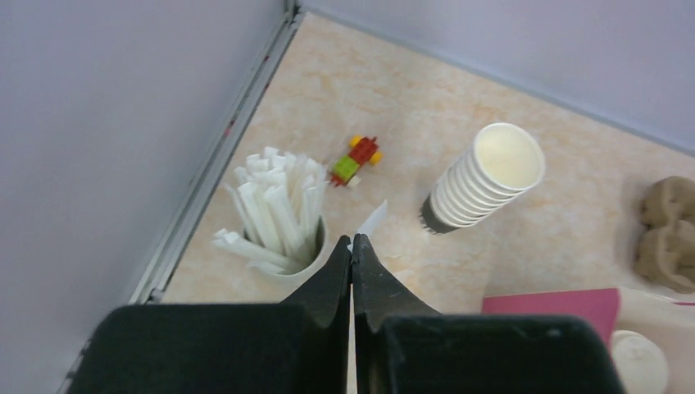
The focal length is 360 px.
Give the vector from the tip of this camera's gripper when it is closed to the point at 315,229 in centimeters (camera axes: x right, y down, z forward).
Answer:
(-4.9, 2.2, 31.1)

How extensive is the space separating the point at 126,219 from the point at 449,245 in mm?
504

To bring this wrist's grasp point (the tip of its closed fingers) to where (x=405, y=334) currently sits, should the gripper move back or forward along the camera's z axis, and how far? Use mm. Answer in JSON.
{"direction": "back", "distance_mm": 117}

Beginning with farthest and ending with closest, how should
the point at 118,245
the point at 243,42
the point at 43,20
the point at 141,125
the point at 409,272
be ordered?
1. the point at 243,42
2. the point at 409,272
3. the point at 118,245
4. the point at 141,125
5. the point at 43,20

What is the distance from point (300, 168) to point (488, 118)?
508 millimetres

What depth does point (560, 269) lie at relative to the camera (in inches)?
25.30

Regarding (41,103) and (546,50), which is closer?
(41,103)

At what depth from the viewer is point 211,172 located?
614 mm

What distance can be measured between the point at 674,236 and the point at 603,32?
388mm

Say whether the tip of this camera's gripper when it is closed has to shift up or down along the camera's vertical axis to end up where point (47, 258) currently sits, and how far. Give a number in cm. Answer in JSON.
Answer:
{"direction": "down", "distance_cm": 4.5}

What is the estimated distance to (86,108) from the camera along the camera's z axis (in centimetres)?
34.9

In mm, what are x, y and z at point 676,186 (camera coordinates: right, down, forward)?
(612, -20, 662)

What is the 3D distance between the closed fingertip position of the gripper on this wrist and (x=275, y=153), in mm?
264

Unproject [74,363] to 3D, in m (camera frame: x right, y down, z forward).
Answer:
(-0.378, 0.225, 0.475)

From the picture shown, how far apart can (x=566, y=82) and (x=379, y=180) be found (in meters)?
0.474

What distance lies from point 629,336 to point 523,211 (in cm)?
26.3

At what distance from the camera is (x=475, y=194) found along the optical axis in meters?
0.433

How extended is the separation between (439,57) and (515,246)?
430 millimetres

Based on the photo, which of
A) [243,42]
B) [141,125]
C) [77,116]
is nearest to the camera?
[77,116]

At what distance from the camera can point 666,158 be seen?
775mm

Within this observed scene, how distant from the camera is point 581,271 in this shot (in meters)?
0.648

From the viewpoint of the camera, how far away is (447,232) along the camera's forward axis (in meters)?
0.576

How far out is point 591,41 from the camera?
656 millimetres

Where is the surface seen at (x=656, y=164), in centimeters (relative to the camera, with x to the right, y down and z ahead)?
(66.1, -7.1, 76.4)

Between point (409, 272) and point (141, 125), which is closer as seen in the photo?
point (141, 125)

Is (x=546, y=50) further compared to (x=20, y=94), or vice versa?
(x=546, y=50)

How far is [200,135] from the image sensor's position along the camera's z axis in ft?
1.978
